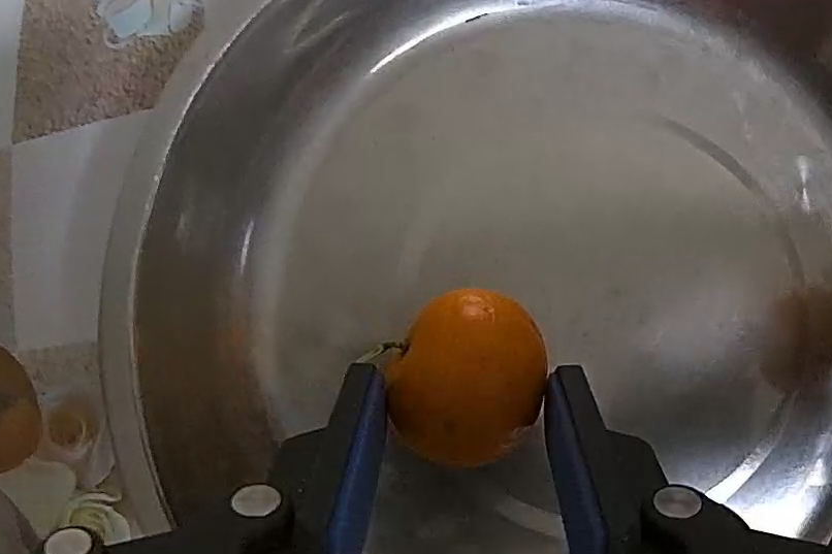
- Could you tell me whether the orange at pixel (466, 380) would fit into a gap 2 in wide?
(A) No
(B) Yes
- (B) Yes
